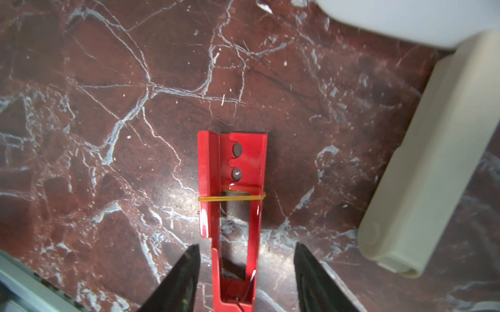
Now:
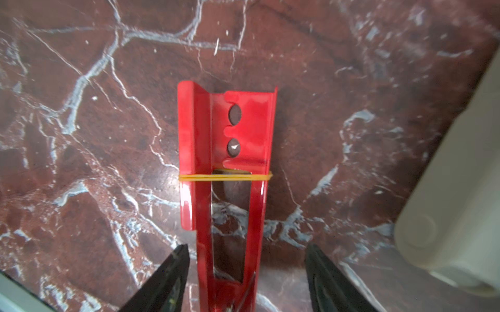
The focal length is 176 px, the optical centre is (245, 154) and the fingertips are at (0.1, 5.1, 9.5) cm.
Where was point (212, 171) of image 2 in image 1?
[221, 192]
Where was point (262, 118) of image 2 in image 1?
[257, 153]
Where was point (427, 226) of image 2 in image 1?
[374, 229]
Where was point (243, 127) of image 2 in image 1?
[244, 159]
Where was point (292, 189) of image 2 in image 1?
[281, 204]
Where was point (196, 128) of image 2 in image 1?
[210, 162]
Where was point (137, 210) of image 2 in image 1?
[161, 224]
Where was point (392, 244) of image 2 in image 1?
[356, 244]
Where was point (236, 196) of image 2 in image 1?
[239, 211]
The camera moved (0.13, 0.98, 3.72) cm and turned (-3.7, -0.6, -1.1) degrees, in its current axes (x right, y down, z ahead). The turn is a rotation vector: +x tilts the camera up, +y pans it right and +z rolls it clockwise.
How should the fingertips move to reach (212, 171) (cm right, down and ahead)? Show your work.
In image 1: (221, 192)
Lens distortion: small, but non-square pixels can throw off triangulation
Depth by eye: about 10.8 cm
Right of the camera = (x - centre x) * depth / focal length = (212 - 245) * 10.8 / 176 = -2.0 cm
Down from the camera = (y - centre y) * depth / focal length = (171 - 154) * 10.8 / 176 = 1.0 cm
From the fingertips = (right, down, depth) - fingertips = (-2.0, 1.0, 10.8) - (0.1, 5.1, 9.5) = (-2.1, -4.1, 1.3) cm
Between the fingers? no
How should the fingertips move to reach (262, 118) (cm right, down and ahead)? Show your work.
In image 1: (257, 153)
Lens distortion: small, but non-square pixels can throw off triangulation
Depth by eye: about 9.9 cm
Right of the camera: about 0.9 cm
Down from the camera: about -1.8 cm
From the fingertips = (right, down, depth) - fingertips = (0.9, -1.8, 9.9) - (0.1, 5.1, 9.5) = (0.8, -6.9, 0.4) cm
Between the fingers? no
